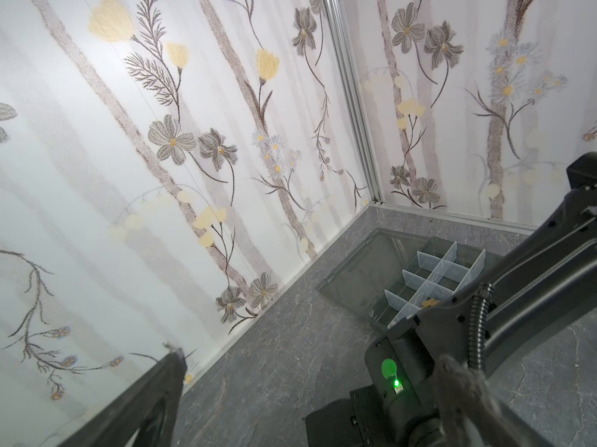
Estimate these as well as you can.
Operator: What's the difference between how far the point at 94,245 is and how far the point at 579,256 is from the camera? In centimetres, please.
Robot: 34.6 centimetres.
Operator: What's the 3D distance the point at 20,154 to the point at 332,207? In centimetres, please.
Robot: 76.0 centimetres.
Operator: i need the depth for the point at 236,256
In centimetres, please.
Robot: 71.5 centimetres.
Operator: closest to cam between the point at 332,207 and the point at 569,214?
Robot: The point at 569,214.
